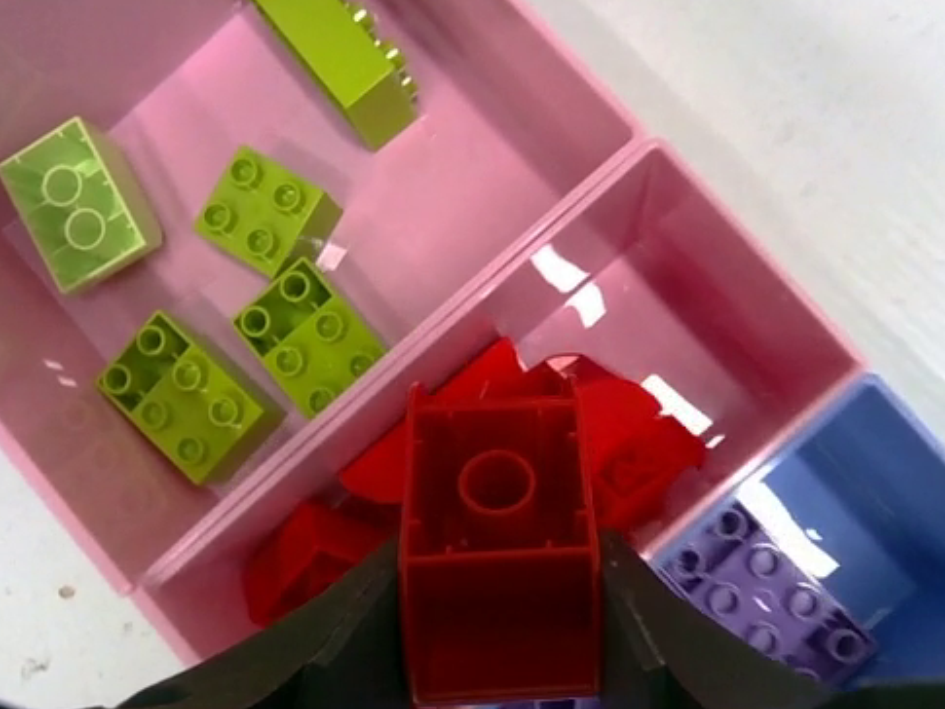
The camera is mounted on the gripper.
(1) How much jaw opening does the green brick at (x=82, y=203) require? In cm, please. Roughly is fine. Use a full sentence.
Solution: The true width of the green brick at (x=82, y=203) is 4 cm.
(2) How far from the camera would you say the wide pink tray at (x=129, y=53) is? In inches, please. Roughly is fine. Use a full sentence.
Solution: Looking through the camera, the wide pink tray at (x=129, y=53) is about 9 in away.
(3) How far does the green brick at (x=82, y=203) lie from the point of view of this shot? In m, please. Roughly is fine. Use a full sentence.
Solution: The camera sees the green brick at (x=82, y=203) at a depth of 0.24 m.
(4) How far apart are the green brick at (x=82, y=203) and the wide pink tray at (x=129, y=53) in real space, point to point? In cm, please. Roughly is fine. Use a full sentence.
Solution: The distance of the green brick at (x=82, y=203) from the wide pink tray at (x=129, y=53) is about 5 cm.
